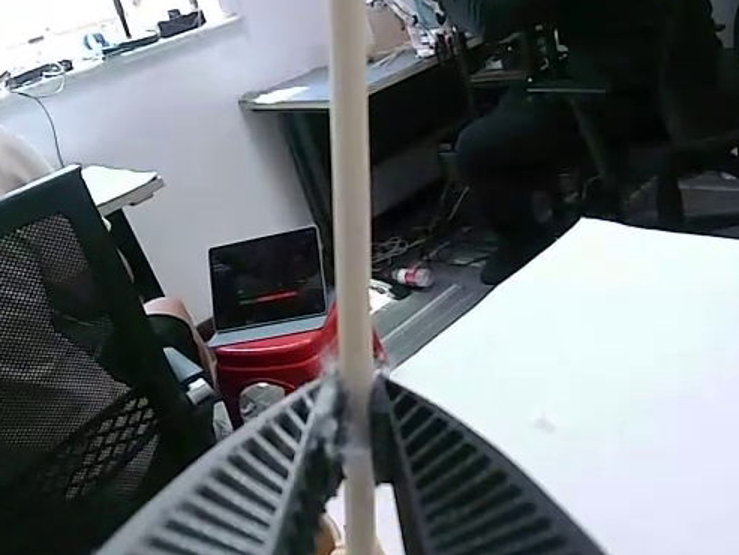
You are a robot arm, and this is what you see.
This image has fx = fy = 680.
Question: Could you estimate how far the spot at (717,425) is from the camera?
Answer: 0.476 meters

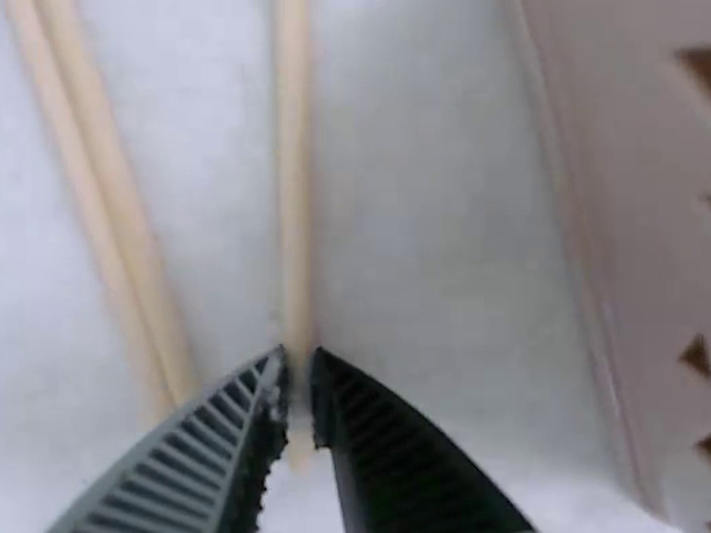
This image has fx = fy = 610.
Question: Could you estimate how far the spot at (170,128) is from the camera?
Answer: 0.118 meters

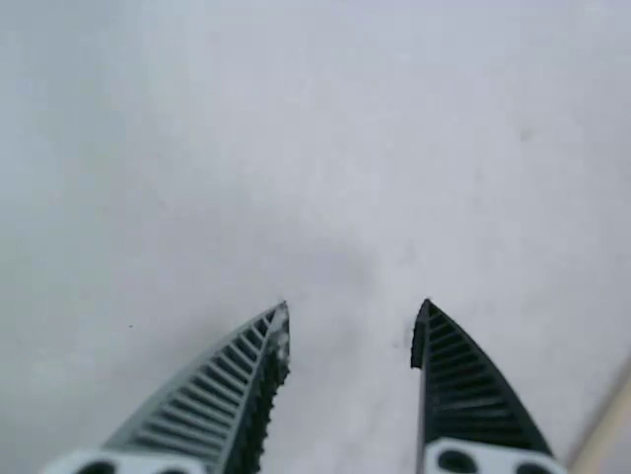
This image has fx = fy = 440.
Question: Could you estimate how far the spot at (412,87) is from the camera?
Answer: 0.161 meters

